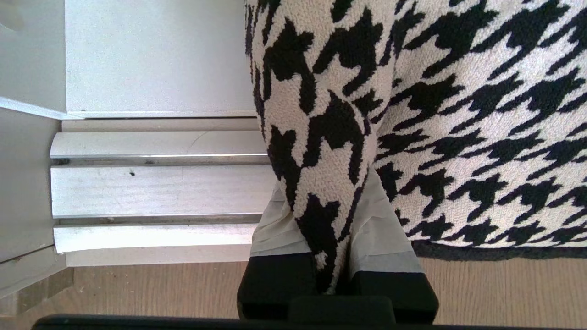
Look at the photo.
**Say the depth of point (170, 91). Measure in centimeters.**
17.8 centimeters.

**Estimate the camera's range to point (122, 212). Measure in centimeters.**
17.8 centimeters.

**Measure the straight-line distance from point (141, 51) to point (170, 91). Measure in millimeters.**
28 millimeters.

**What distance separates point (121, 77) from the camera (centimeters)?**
17.4 centimeters.

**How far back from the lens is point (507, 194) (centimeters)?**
13.2 centimeters.

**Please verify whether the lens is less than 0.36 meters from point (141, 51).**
Yes.

